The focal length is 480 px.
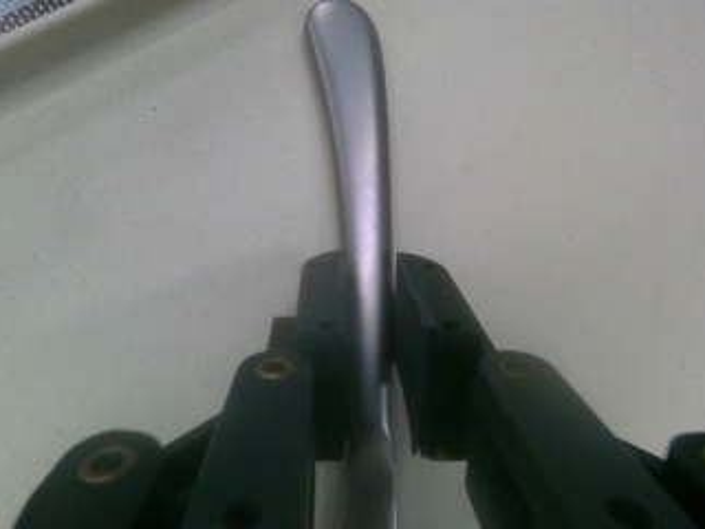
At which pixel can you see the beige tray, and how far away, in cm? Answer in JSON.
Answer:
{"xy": [631, 166], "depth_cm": 13.9}

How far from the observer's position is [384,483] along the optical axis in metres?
0.089

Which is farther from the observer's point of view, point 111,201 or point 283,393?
point 111,201

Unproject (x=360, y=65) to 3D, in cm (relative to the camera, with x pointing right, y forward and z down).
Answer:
(0.2, 10.8, -4.5)

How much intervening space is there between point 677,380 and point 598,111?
0.076m

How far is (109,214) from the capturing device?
10.8cm

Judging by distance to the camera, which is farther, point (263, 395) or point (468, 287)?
point (468, 287)

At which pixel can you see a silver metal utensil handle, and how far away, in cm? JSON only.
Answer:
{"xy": [358, 133], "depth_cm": 10.5}

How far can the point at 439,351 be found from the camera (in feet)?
0.245

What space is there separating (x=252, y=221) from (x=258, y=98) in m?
0.033

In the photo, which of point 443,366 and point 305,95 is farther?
point 305,95

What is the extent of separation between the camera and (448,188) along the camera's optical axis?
0.415 ft

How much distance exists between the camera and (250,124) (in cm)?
11.9

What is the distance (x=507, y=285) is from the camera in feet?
0.409

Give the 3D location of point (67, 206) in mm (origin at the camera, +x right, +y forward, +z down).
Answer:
(-66, 107, -14)

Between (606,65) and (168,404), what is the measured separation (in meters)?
0.152

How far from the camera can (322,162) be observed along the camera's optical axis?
115 millimetres

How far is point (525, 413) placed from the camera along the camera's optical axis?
0.202ft

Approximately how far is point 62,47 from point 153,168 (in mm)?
35
